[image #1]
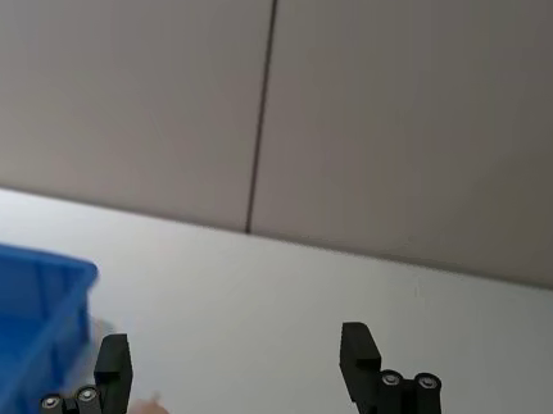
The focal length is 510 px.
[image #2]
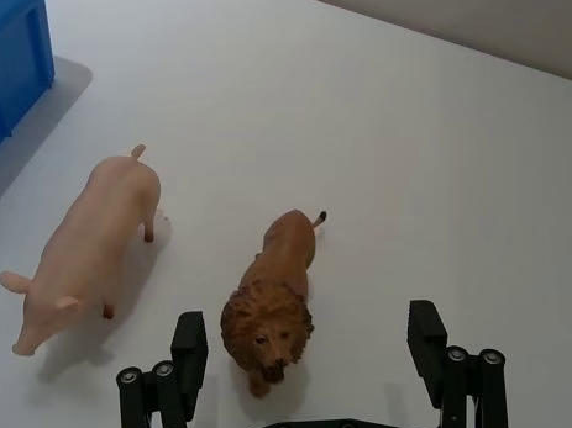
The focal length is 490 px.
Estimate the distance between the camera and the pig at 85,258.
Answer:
0.188 m
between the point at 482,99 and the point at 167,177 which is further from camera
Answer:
The point at 482,99
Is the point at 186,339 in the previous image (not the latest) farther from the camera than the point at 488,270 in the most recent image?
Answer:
Yes
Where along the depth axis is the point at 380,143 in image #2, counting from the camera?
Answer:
0.336 m
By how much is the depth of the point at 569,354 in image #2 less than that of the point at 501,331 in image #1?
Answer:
0.254 m
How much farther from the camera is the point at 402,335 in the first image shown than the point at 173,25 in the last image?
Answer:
0.112 m
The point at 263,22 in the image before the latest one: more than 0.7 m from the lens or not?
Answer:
No
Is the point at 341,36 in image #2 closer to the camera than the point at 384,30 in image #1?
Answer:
Yes
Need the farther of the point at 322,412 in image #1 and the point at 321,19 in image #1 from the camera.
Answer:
The point at 321,19 in image #1
